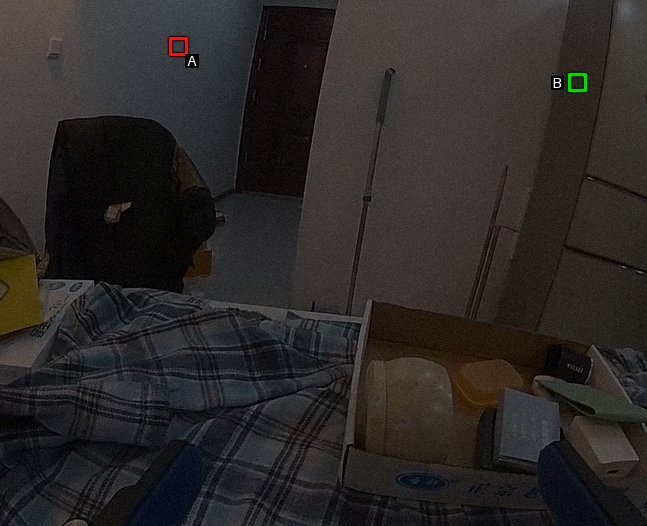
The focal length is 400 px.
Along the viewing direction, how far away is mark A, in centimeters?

249

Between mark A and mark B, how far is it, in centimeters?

253

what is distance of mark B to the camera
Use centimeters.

114

